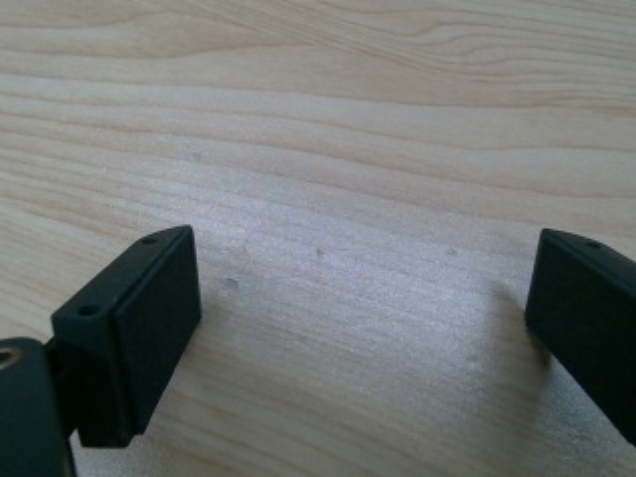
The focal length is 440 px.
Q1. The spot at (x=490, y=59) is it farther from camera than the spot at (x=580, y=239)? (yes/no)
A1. Yes.

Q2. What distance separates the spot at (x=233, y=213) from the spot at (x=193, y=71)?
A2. 5.5 cm.

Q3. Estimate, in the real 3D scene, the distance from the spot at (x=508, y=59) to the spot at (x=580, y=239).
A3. 8.4 cm.

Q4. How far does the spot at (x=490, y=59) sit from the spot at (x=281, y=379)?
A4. 11.8 cm.

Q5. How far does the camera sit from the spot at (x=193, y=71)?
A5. 13.8 cm.

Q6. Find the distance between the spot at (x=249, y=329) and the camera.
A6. 9.9 cm.

